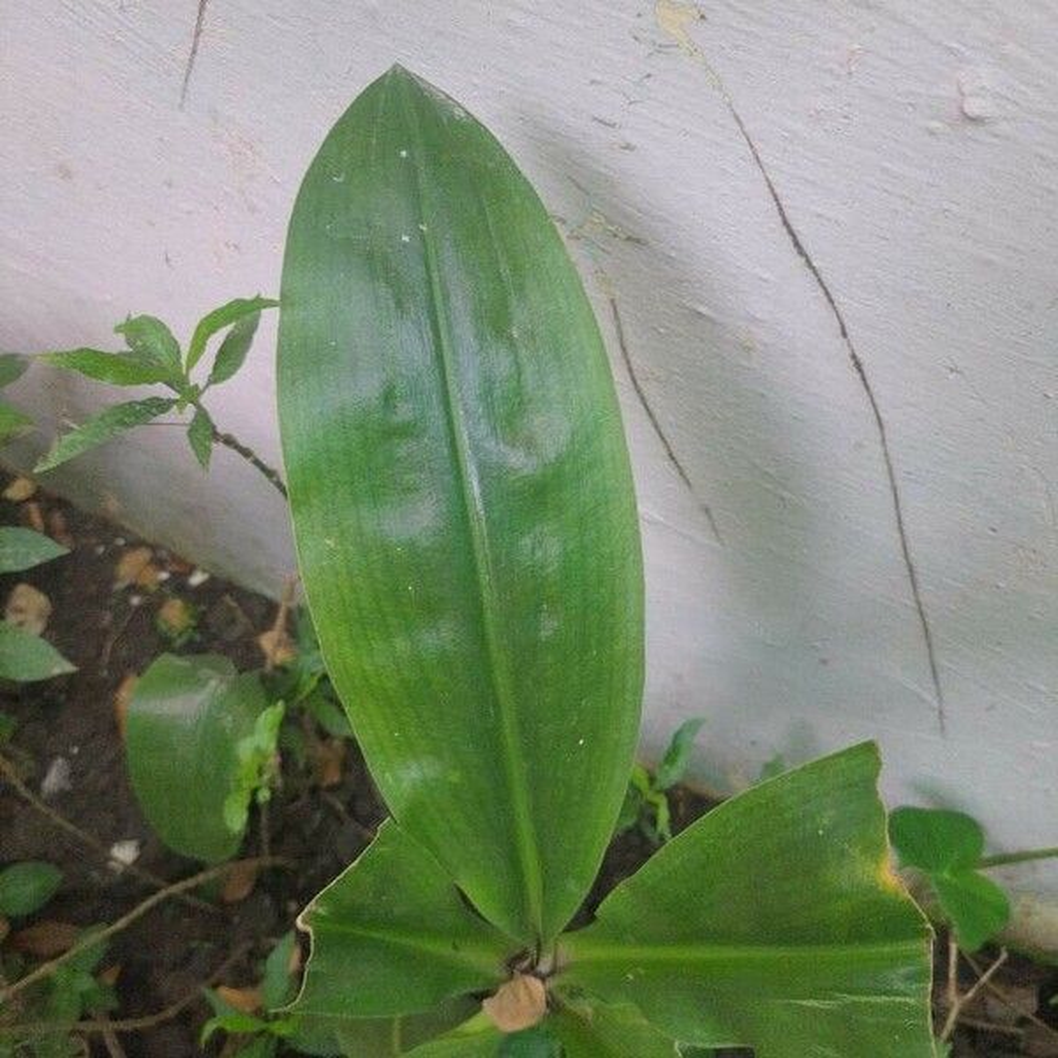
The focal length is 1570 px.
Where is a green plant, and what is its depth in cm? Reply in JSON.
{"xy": [164, 372], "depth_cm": 46.4}
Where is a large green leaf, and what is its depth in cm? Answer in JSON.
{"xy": [462, 498], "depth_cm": 42.1}
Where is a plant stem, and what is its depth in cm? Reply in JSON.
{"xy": [251, 459], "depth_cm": 50.5}
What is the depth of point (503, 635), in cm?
43.1
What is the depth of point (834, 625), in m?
0.534
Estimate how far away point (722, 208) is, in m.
0.411
